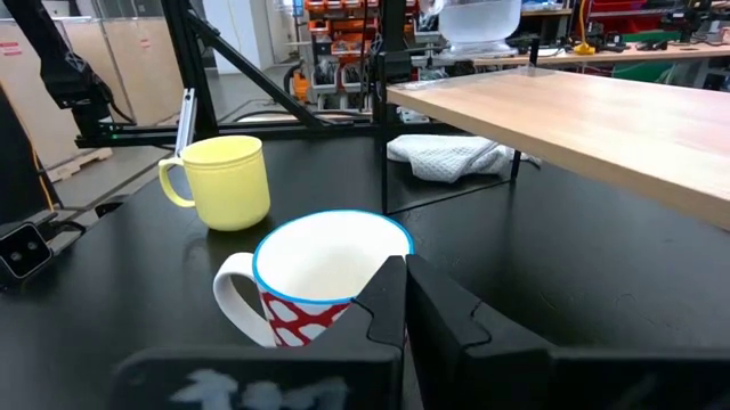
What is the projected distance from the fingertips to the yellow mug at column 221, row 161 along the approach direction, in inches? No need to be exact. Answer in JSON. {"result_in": 11}
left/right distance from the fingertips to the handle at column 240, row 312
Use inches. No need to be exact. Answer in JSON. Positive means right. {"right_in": -4}
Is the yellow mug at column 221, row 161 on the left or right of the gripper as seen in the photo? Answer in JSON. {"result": "left"}
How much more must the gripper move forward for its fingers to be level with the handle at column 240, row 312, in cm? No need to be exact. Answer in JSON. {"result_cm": 10}
